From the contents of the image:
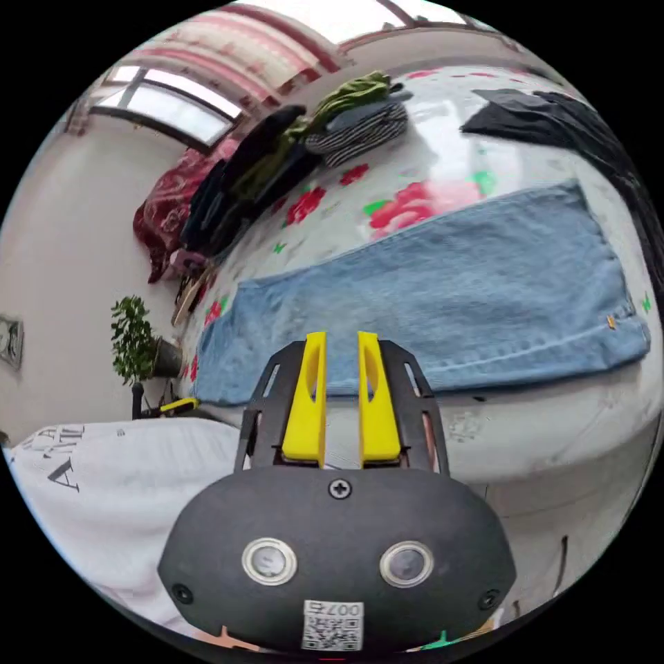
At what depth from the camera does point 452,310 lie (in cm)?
17.9

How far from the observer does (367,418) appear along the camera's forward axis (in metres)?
0.07

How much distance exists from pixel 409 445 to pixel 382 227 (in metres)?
0.30

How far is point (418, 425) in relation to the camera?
64 millimetres

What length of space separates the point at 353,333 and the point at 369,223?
0.19 m

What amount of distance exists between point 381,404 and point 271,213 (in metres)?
0.72

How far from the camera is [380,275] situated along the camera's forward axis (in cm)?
24.6

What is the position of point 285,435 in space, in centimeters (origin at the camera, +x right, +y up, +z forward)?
(-1.8, -3.5, 6.5)

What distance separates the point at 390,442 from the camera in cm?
6.1

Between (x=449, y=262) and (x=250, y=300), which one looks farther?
(x=250, y=300)

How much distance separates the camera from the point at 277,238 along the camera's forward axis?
48.3 centimetres

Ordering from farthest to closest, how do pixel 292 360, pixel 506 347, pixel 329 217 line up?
pixel 329 217
pixel 506 347
pixel 292 360

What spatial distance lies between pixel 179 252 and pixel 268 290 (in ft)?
3.18

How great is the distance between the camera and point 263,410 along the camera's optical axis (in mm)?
73

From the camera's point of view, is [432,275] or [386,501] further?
[432,275]

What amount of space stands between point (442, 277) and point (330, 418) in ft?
0.72

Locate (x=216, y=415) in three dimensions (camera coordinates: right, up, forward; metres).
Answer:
(-0.319, -0.207, 0.446)

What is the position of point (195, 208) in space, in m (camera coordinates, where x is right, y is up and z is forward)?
(-0.563, 0.526, 0.563)

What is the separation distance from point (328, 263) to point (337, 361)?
0.565 ft

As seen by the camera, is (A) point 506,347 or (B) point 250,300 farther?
(B) point 250,300

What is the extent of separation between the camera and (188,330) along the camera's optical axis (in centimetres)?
90.5

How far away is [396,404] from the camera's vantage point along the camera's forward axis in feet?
0.24

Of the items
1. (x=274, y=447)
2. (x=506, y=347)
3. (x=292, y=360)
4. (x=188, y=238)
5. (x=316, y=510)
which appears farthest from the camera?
(x=188, y=238)
